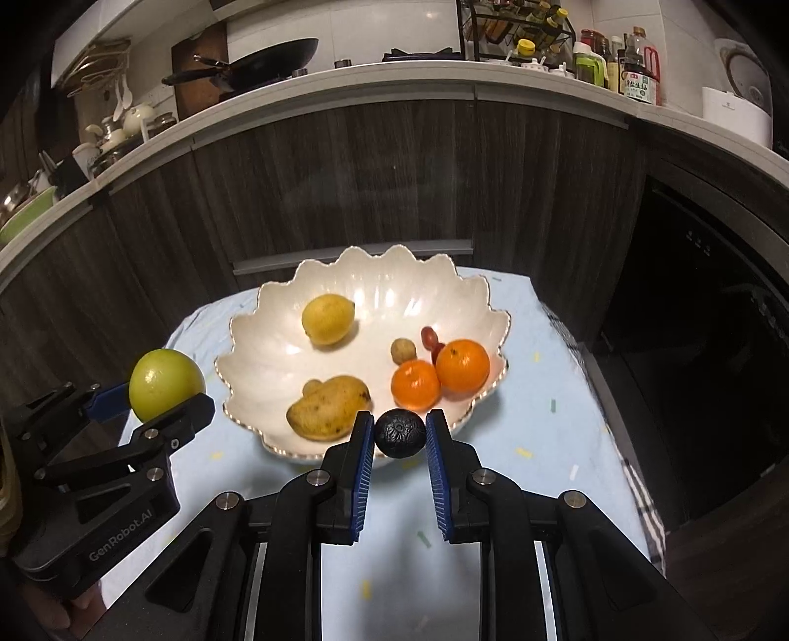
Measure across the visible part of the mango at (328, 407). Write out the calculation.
True size ≈ 7.1 cm
Endpoints: (301, 437), (356, 377)
Apparent size = √((356 − 301)² + (437 − 377)²) = 81 px
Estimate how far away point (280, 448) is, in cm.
19.7
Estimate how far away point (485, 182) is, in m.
0.53
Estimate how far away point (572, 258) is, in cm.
64.3
